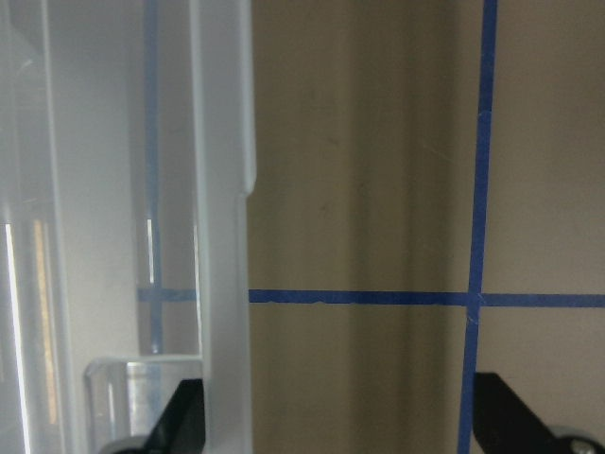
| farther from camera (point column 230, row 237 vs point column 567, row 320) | point column 567, row 320 |
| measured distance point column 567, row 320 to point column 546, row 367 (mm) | 40 |
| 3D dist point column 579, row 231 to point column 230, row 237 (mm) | 283 |
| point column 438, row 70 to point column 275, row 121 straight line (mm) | 120 |
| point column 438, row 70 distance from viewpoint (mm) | 310 |
